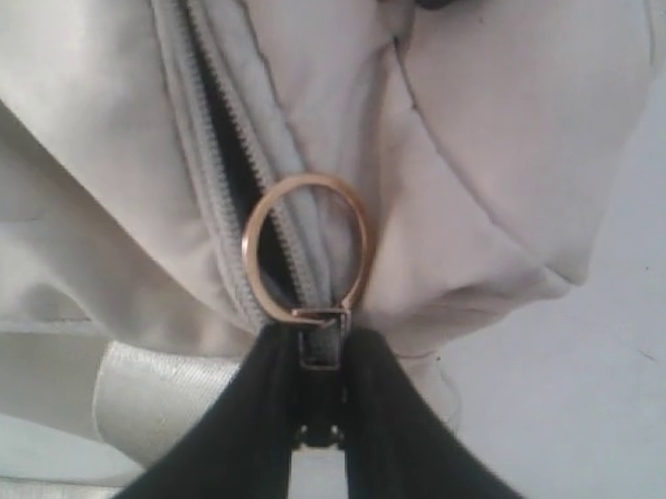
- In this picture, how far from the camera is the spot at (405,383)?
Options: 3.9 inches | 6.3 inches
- 3.9 inches
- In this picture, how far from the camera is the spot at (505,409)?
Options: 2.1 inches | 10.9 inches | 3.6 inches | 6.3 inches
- 10.9 inches
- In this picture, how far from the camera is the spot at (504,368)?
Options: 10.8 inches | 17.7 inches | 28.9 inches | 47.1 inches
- 10.8 inches
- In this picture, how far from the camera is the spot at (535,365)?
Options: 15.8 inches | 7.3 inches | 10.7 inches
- 10.7 inches
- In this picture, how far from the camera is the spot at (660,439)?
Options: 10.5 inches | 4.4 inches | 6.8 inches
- 10.5 inches
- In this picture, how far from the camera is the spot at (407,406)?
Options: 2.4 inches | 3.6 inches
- 3.6 inches
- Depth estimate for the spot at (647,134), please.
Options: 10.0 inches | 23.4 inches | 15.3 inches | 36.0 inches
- 10.0 inches
